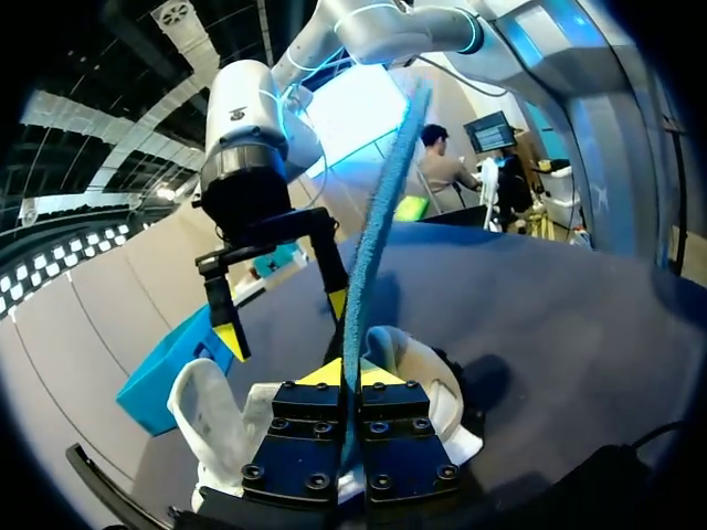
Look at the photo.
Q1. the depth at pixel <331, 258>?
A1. Pixel <331, 258> sits about 0.202 metres away.

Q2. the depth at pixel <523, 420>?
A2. Pixel <523, 420> sits about 0.116 metres away.

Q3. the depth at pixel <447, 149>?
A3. Pixel <447, 149> sits about 2.037 metres away.

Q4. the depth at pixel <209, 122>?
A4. Pixel <209, 122> sits about 0.188 metres away.

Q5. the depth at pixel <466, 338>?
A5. Pixel <466, 338> sits about 0.230 metres away.

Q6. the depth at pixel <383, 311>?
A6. Pixel <383, 311> sits about 0.371 metres away.

